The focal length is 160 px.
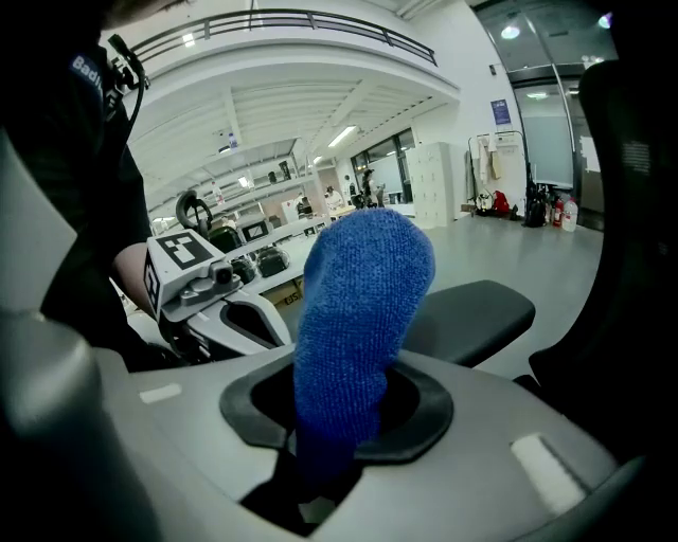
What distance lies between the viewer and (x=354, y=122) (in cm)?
294.6

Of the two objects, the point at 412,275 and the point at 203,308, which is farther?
the point at 203,308

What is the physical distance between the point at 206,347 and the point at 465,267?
1.872m

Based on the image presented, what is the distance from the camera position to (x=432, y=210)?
305.3 cm

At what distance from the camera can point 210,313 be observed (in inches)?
5.24

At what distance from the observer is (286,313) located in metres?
1.460

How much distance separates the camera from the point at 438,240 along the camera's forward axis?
210.0cm

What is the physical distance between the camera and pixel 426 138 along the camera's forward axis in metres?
2.684

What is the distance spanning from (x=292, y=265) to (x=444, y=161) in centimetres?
325.7

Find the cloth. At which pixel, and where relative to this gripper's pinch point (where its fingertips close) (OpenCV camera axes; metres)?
[355,329], offset (0.014, -0.025, -0.041)

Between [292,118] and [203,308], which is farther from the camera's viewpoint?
[292,118]

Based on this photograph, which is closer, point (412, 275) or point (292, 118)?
point (412, 275)

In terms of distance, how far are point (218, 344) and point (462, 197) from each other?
3.854 m

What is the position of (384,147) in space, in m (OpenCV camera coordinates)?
(1.343, -3.533, 4.137)

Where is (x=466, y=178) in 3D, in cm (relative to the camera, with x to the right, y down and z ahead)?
(228.6, -155.1, 223.6)

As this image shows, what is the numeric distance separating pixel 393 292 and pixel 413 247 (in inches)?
0.89

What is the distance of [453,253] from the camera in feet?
5.476

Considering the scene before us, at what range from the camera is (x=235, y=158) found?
3.640 ft
